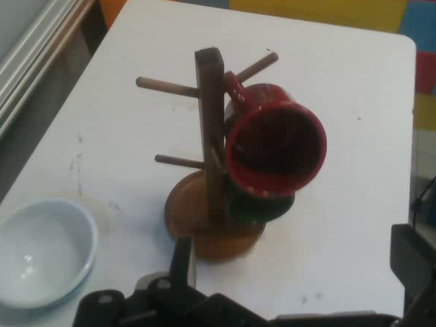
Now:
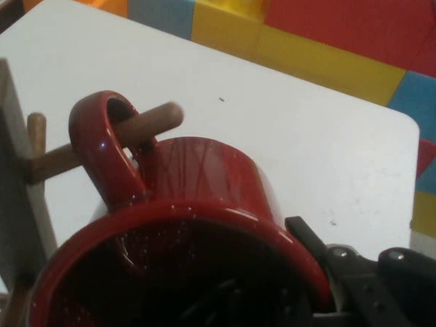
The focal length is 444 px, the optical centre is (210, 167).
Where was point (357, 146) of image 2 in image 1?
[370, 65]
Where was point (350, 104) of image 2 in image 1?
[362, 36]
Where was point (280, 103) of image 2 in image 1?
[310, 45]
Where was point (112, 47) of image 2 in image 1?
[183, 27]
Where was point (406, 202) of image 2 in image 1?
[409, 97]
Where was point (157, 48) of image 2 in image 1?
[214, 21]
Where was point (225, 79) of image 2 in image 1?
[267, 35]
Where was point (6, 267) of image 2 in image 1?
[207, 137]
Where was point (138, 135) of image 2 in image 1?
[265, 65]
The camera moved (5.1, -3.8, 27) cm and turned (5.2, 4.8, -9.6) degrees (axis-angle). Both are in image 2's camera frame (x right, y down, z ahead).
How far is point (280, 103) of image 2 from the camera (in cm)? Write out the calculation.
Same point in image 1: (310, 45)
Lens distortion: small
Without the rotation = (310, 45) rotated by (-5.2, -4.8, 9.6) degrees = (285, 103)
Disparity in x = 285 - 280 = 5 px, too small to triangulate
Depth ~ 61.7 cm
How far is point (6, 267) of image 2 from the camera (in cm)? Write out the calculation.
Same point in image 1: (207, 137)
Lens distortion: small
Without the rotation = (207, 137) rotated by (-5.2, -4.8, 9.6) degrees = (172, 174)
Disparity in x = 172 - 6 = 166 px
Pixels from centre = 172 - 210 = -38 px
Depth = (focal length * move right - pixels from centre * move ahead) / disparity = (444 * 5.1 - (-38) * 27) / 166 = (2264.4 - (-1026)) / 166 = 3290.4 / 166 = 19.8 cm
